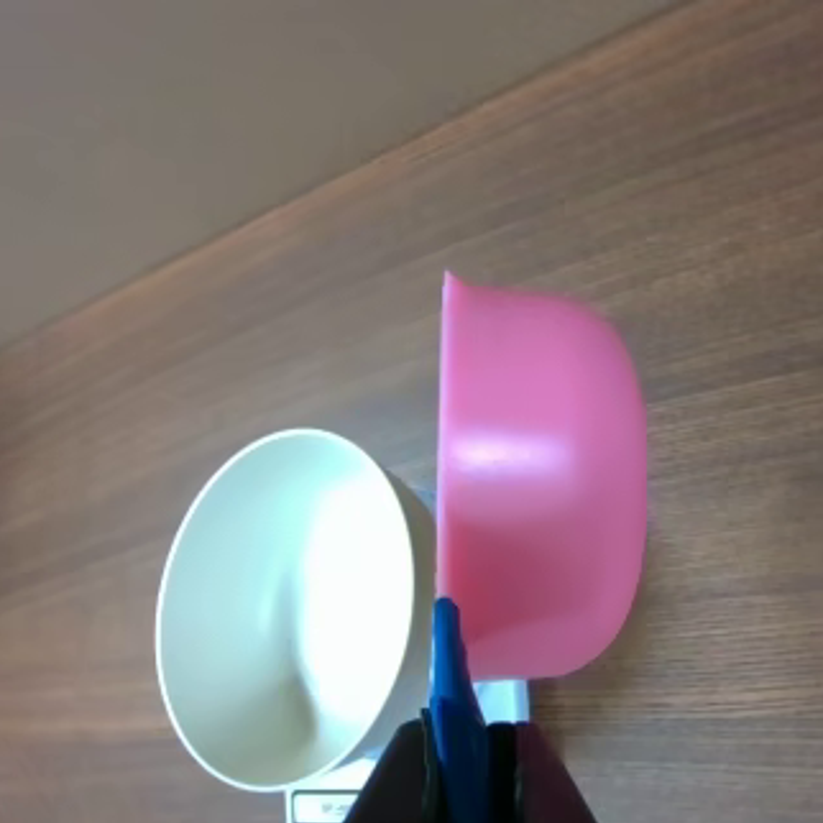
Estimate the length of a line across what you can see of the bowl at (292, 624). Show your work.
Real size ≈ 16.4 cm
Opposite edges: (284, 787), (303, 430)
Size in pixels = √((303 − 284)² + (787 − 430)²) = 358 px
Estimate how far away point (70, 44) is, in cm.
48.1
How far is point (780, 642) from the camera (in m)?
0.357
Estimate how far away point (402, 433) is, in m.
0.506
